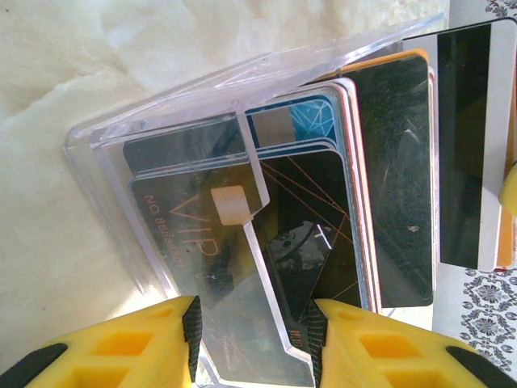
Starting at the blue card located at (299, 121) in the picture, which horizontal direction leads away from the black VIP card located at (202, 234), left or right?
right

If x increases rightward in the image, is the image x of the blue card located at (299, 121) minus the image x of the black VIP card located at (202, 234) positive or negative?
positive

